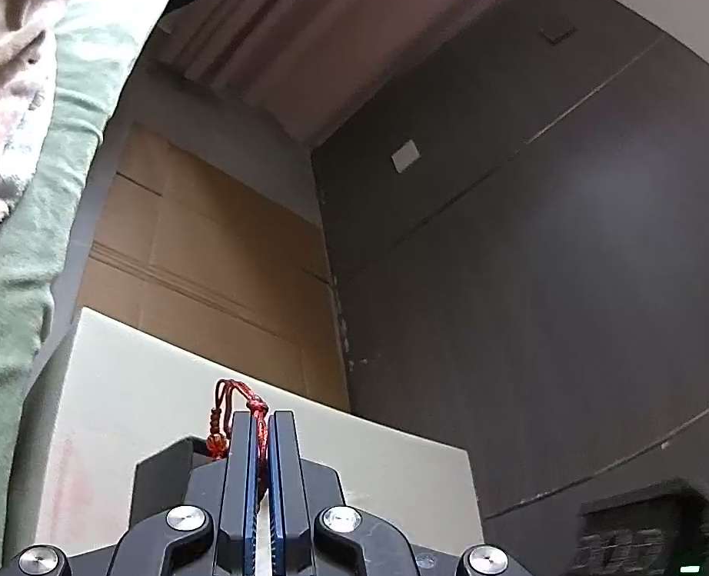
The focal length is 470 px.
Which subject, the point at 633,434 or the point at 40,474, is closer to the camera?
the point at 40,474

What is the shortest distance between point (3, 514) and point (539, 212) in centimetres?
104.9

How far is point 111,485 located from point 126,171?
954 mm

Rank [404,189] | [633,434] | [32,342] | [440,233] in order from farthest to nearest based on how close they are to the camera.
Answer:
[404,189] > [440,233] > [633,434] > [32,342]

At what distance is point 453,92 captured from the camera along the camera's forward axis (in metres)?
1.344

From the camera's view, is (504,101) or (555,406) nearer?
(555,406)

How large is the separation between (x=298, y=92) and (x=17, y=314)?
146.3 cm

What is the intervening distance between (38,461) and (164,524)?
7.14 inches

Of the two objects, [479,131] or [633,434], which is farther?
[479,131]

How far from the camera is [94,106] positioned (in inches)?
14.75

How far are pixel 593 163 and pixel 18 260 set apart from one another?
104.8 centimetres

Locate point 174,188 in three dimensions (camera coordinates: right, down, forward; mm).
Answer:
(-435, -251, 1090)

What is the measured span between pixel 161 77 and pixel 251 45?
30.5 cm

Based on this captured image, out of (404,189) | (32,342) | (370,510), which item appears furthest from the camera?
(404,189)

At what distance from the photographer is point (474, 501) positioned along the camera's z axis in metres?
0.476

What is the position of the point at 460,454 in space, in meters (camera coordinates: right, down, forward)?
(0.124, 0.184, 0.502)

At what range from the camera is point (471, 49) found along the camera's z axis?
135.8 cm

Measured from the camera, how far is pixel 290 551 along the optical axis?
0.232 ft

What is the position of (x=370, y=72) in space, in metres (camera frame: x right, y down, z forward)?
(0.077, -0.716, 1.475)

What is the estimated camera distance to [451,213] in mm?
1178

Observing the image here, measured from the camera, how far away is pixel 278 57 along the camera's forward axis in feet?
4.567

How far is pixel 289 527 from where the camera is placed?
0.247 feet

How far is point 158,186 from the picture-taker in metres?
1.045
